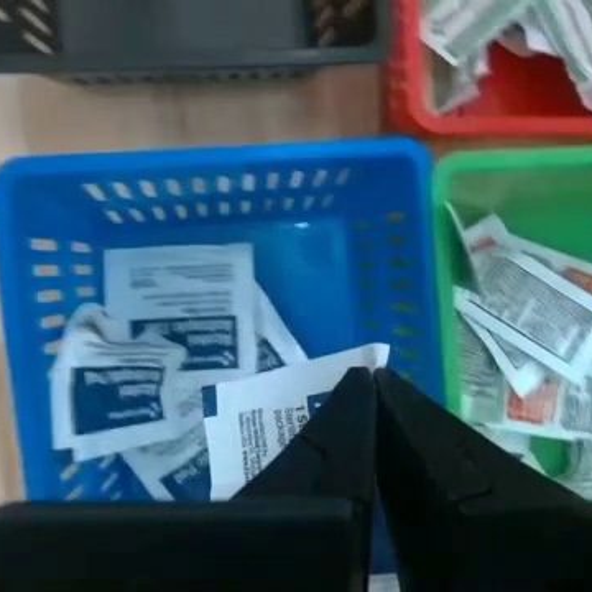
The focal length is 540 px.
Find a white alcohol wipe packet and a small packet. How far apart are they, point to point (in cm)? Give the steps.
White alcohol wipe packet: pixel (125, 405), depth ≈ 16.6 cm
Small packet: pixel (180, 288), depth ≈ 18.1 cm
Gap in the image plane ≈ 3.9 cm
Depth gap = 18.1 - 16.6 = 1.5 cm
Distance = √(gap in the image plane² + depth gap²) = √(3.9² + 1.5²) = 4.2 cm
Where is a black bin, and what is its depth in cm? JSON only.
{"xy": [87, 41], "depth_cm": 17.9}
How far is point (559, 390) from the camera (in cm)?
19.9
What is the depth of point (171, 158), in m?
0.133
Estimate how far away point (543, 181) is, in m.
0.168
